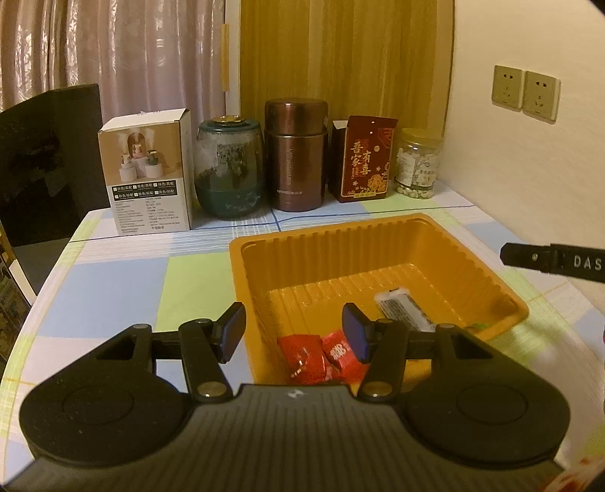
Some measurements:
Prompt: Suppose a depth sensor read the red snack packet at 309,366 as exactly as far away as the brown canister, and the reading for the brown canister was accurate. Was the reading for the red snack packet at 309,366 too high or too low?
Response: too high

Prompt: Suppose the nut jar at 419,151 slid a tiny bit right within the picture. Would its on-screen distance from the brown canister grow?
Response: yes

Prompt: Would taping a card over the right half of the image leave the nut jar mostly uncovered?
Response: no

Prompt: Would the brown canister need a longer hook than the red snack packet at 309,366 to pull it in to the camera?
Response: yes

